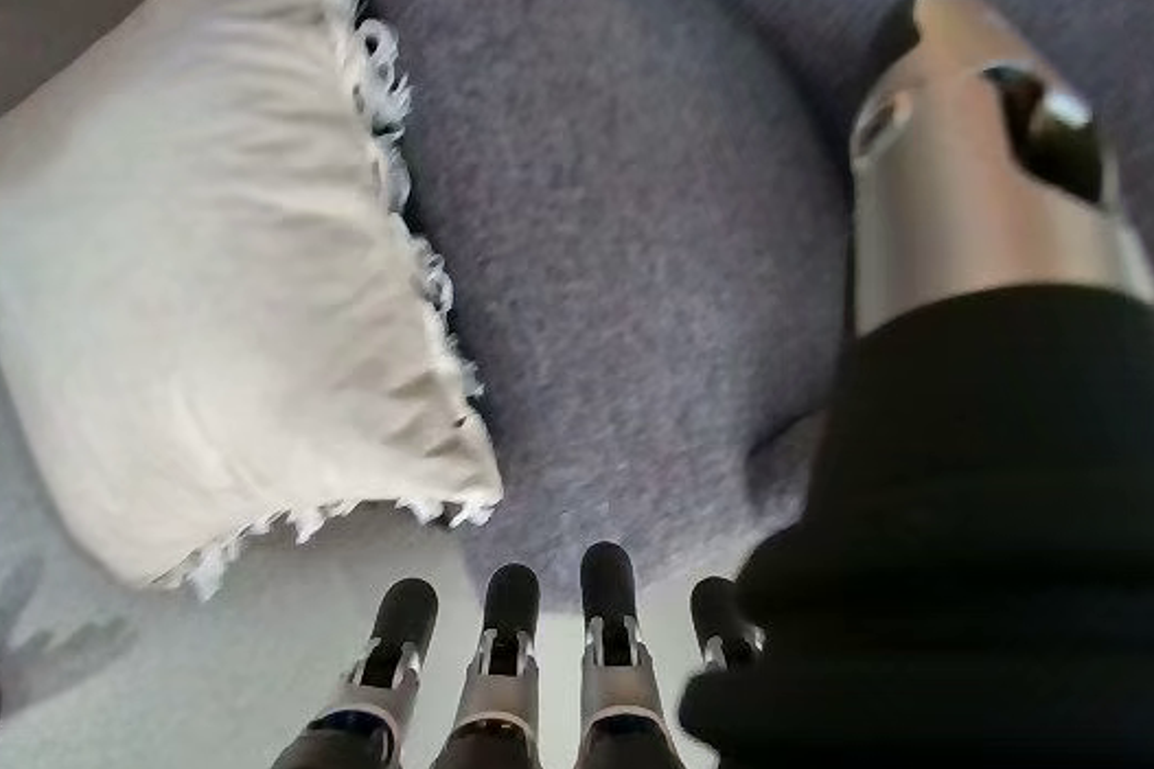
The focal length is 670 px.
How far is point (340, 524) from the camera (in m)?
0.685
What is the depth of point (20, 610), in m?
0.524
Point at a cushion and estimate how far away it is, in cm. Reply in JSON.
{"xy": [215, 305], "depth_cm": 41.0}
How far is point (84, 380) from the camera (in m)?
0.481
